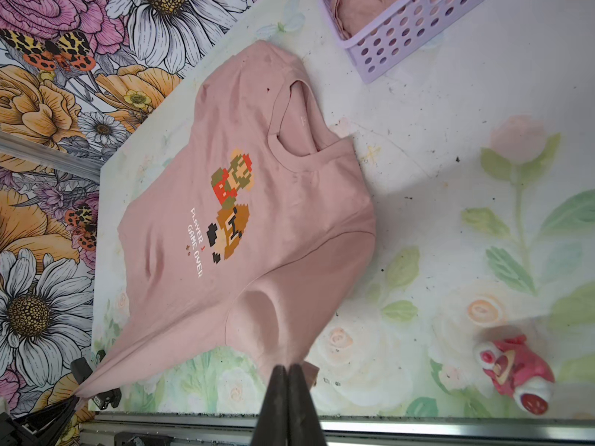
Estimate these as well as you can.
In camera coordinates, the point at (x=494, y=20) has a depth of 28.7 cm.
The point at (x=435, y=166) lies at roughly 28.8 cm from the camera.
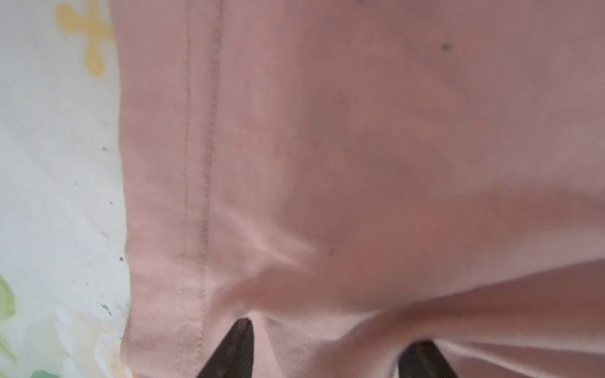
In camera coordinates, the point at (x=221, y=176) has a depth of 9.1 cm.
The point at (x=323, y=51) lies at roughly 6.8 cm from the camera.
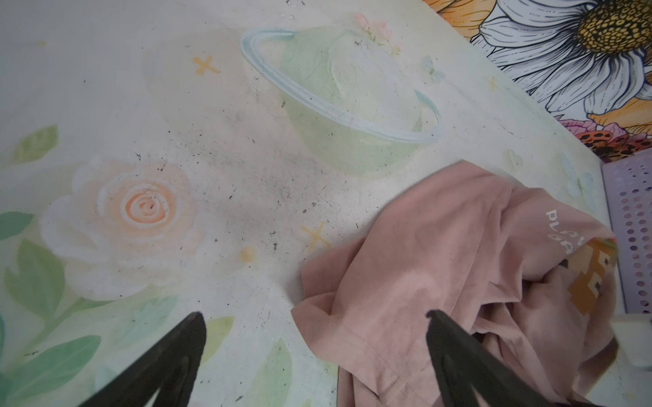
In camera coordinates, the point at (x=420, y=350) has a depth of 19.8 cm.
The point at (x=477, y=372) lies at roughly 6.8 cm from the camera.
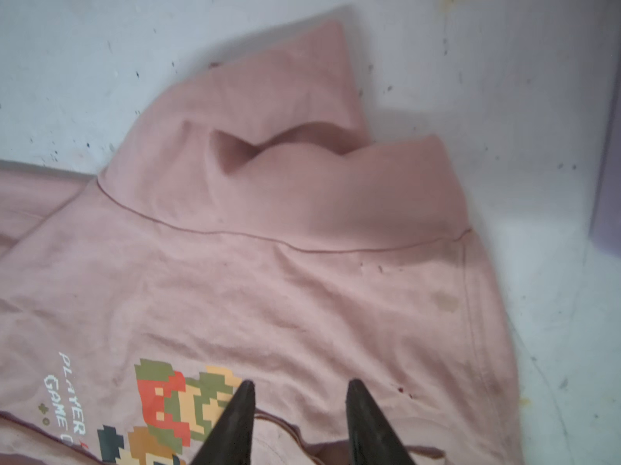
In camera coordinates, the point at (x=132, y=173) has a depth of 17.9 cm.
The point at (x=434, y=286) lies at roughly 15.8 cm from the camera.
